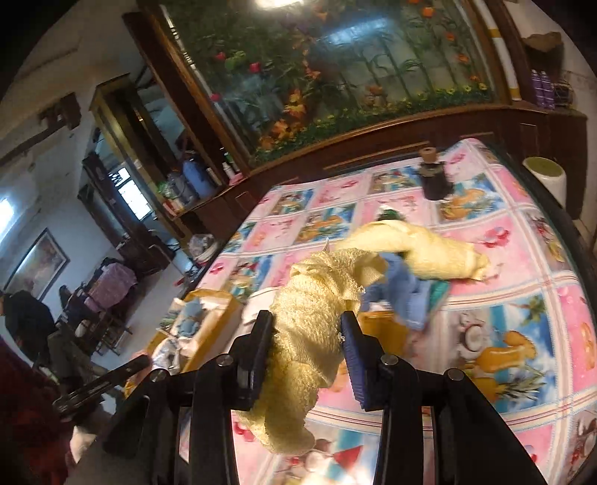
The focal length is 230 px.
I need to know if the spot at pixel (236, 119) is closer than 70 cm to the camera. Return a boolean.
False
I need to know if the spot at pixel (220, 76) is closer than 200 cm to the camera. Return a boolean.
True
I need to know if the spot at pixel (224, 134) is closer than 300 cm to the camera. Return a boolean.
True
I need to know if the spot at pixel (277, 366) is closer than 5 cm to the camera. Return a boolean.
False
I need to know if the spot at pixel (262, 416) is closer than 10 cm to the camera. Return a boolean.
True
